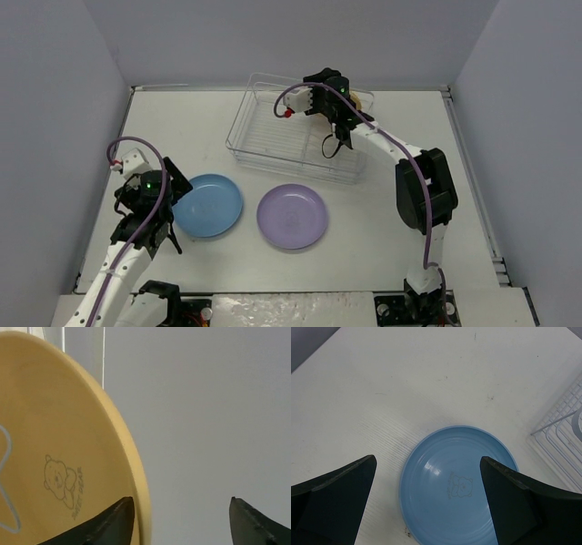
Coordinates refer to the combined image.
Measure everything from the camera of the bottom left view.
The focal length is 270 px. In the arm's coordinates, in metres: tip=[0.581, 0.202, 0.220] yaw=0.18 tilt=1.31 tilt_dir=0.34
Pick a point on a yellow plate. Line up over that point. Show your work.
Yellow plate: pixel (47, 459)
Going straight down, the gripper lands at: (116, 490)
Error right in the image ≈ 0.016 m (as if seen from straight overhead; perspective puts the point's pixel left of the landing spot)
Error up in the image ≈ -0.001 m
Image right, in the arm's axes = (cos(yaw), sin(yaw)) = (cos(0.18), sin(0.18)) = (0.984, 0.179)
Image up, in the arm's axes = (-sin(yaw), cos(yaw)) = (-0.179, 0.984)
Move = error right * image right + error up * image up = 0.016 * (0.984, 0.179) + (-0.001) * (-0.179, 0.984) = (0.016, 0.002) m
New position = tip + move = (0.581, 0.202) + (0.016, 0.002) = (0.597, 0.204) m
Distance to move = sqrt(0.016^2 + 0.002^2) = 0.016 m
Lined up before moving (within 0.02 m)? 0.016 < 0.02, so yes
